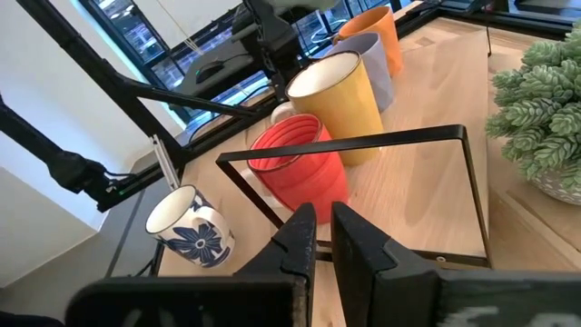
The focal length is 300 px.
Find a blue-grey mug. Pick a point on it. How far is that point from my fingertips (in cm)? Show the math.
Where the fingertips would meet: at (324, 213), depth ≈ 10.9 cm
Blue-grey mug: at (376, 62), depth ≈ 38.9 cm
Forward = object depth − fingertip depth = 38.9 − 10.9 = 28.0 cm
Right of the fingertips ≈ 9.5 cm
Down from the fingertips ≈ -15.3 cm
Straight-line distance = √(forward² + right² + down²) = √(28.0² + 9.5² + (-15.3)²) = 33.3 cm
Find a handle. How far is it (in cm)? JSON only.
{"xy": [283, 112], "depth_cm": 35.6}
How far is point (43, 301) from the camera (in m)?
2.414
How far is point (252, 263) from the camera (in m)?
0.063
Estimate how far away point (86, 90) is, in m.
2.881
